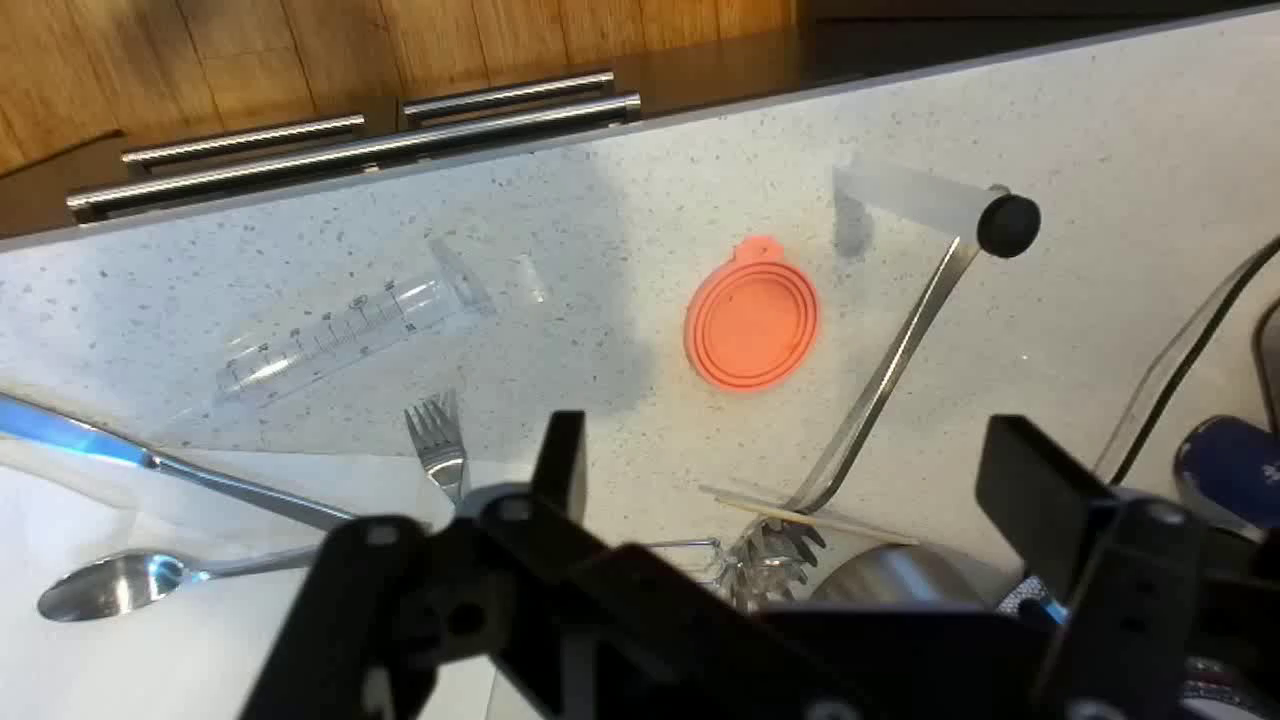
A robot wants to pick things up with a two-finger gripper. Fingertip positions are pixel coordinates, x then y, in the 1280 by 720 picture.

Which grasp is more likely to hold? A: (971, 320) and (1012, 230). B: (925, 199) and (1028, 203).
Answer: B

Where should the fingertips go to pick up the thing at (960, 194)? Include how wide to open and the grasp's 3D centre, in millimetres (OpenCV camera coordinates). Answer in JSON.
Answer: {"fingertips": [[951, 261], [999, 165]], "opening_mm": 52, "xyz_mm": [168, -76, 375]}

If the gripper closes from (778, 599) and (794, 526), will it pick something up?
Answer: Yes

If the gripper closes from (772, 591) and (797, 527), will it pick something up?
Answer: Yes

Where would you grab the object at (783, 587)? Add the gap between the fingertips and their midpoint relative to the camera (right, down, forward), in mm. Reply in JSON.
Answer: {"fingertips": [[768, 527], [783, 604]], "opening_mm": 85, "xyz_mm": [102, 159, 573]}

